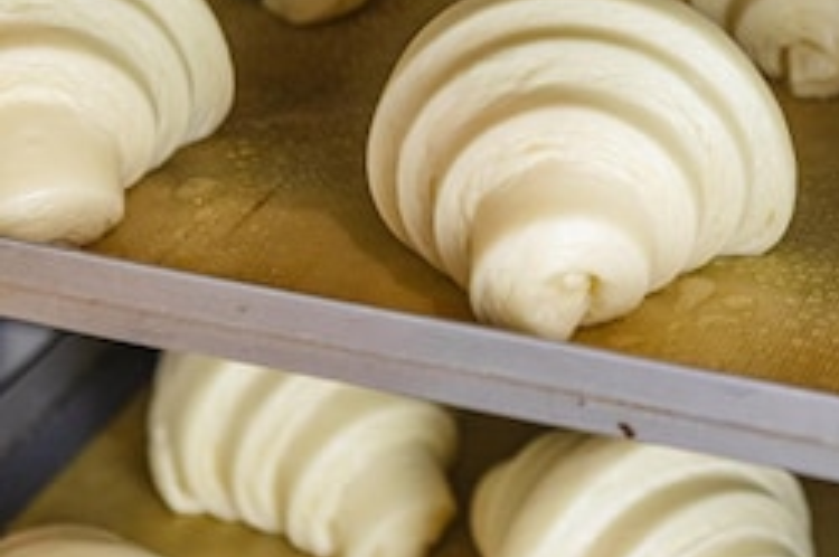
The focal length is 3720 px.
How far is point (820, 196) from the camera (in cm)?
84.3
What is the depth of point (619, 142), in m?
0.778
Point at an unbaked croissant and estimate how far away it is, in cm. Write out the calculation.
Location: (575, 149)
Opposite edges: (367, 149), (793, 149)
Size in the image = 793 − 367 = 426 px
Actual size ≈ 9.0 cm
Distance from the camera = focal length × actual size ÷ size in the image = 3720 × 9.0 ÷ 426 = 78.6 cm
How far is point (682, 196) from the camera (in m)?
0.780
